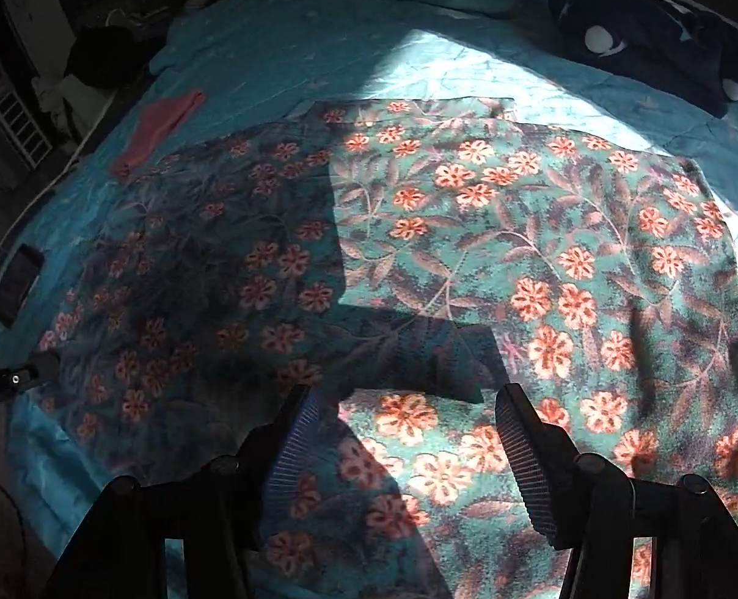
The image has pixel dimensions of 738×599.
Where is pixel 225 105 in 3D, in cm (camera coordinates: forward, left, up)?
(38.5, 17.6, 22.7)

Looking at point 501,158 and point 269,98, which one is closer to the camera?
point 501,158

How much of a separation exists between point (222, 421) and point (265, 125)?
239 millimetres

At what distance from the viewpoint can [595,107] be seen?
0.798ft

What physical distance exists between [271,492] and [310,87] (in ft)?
1.253

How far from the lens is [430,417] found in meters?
0.137

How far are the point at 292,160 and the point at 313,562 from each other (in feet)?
0.793

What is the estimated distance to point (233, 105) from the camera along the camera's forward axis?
14.80 inches

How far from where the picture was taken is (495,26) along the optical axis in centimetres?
37.0

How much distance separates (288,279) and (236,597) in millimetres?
155

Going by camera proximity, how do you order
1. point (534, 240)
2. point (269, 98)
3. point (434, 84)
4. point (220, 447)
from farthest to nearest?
point (269, 98), point (434, 84), point (534, 240), point (220, 447)

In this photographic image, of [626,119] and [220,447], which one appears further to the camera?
[626,119]

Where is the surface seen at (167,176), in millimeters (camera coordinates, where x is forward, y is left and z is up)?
(278, 174, 102)

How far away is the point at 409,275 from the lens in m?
0.175

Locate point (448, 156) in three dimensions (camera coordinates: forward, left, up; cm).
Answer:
(21.6, -4.7, 8.8)

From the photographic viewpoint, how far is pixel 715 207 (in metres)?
0.146

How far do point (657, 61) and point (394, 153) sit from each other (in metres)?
0.288

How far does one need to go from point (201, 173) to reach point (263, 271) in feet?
0.459

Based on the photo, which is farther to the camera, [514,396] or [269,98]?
[269,98]

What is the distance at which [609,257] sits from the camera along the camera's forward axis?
0.153m

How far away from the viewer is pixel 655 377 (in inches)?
4.64

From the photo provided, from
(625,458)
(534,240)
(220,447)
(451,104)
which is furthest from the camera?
(451,104)

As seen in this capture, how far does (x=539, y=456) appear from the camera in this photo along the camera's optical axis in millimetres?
77
